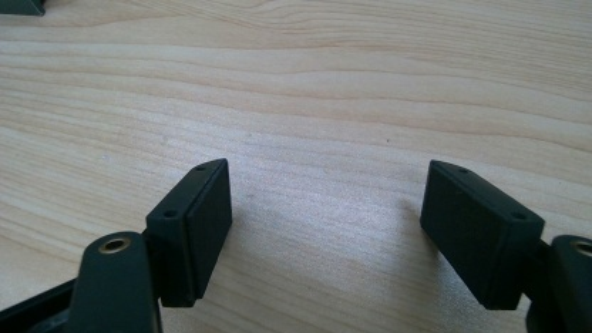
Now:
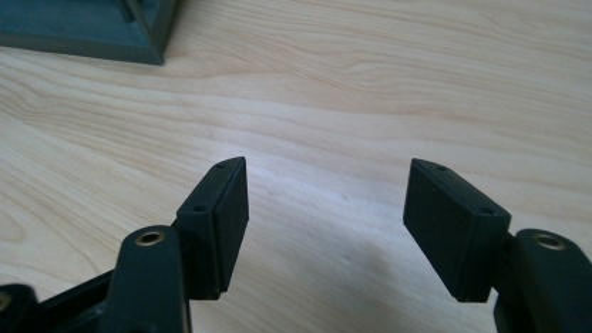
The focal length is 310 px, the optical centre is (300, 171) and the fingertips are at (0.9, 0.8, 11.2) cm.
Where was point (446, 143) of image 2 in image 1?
[362, 71]
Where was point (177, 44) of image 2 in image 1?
out of view
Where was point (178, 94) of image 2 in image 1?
[60, 44]
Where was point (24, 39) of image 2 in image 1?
out of view
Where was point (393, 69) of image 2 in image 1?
[305, 5]
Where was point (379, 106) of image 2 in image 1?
[289, 41]
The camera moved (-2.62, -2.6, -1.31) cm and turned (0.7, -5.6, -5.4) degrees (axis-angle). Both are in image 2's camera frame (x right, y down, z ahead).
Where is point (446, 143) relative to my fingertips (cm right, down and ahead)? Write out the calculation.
In image 1: (362, 71)
Lens distortion: small
With the camera's turn undone = (362, 71) rotated by (-0.7, 5.6, 5.4) degrees = (403, 80)
Disparity in y = 80 − 143 = -63 px
Pixels from centre = 80 − 171 = -91 px
Depth = (focal length × move down − pixels from centre × move ahead) ÷ disparity = (310 × (-2.6) − (-91) × (-1.31)) ÷ (-63) = (-806 − 119.21) ÷ (-63) = -925.21 ÷ (-63) = 14.7 cm
Right of the camera = (x − centre x) × depth ÷ focal length = (446 − 300) × 14.7 ÷ 310 = 6.9 cm
Down from the camera = (y − centre y) × depth ÷ focal length = (143 − 171) × 14.7 ÷ 310 = -1.3 cm
Offset = (right, down, depth) − fingertips = (6.9, -1.3, 14.7) − (0.9, 0.8, 11.2) = (6.0, -2.1, 3.5) cm
Between the fingers? no
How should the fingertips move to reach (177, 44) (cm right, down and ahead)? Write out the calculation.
In image 1: out of view, so can't triangulate
Depth ≈ 19.1 cm
Right of the camera = (x − centre x) × depth ÷ focal length = (177 − 300) × 19.1 ÷ 310 = -7.6 cm
Down from the camera = (y − centre y) × depth ÷ focal length = (44 − 171) × 19.1 ÷ 310 = -7.8 cm
Offset = (right, down, depth) − fingertips = (-7.6, -7.8, 19.1) − (0.9, 0.8, 11.2) = (-8.5, -8.6, 7.9) cm
Between the fingers? no
